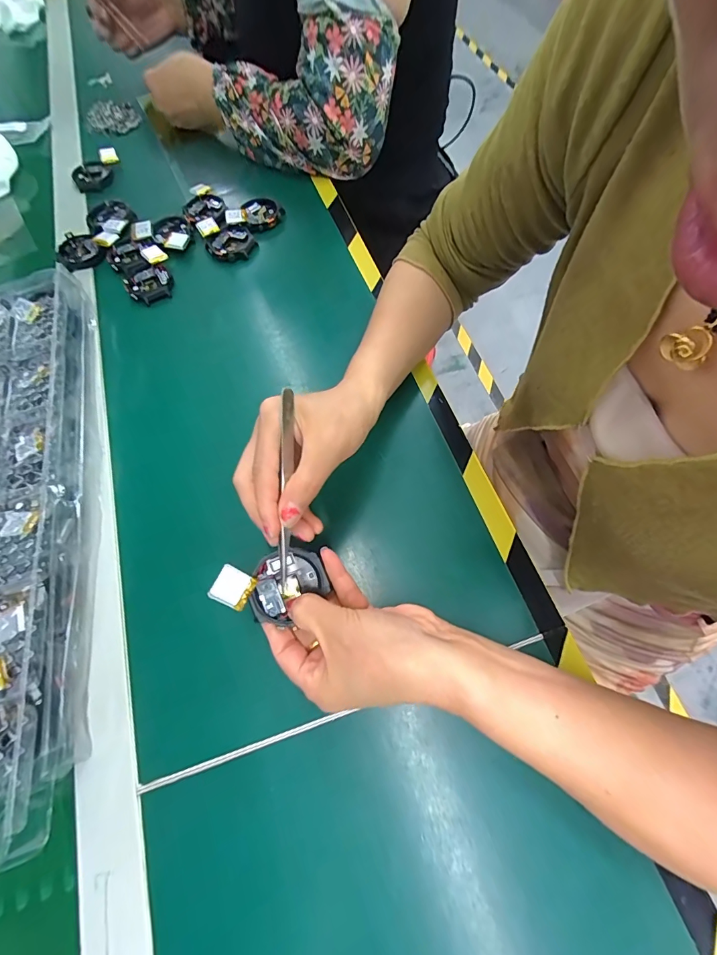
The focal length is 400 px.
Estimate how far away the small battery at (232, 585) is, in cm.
24.8
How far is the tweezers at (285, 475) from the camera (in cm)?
25.3
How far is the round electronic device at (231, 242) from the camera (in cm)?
45.0
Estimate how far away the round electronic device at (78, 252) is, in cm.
44.9
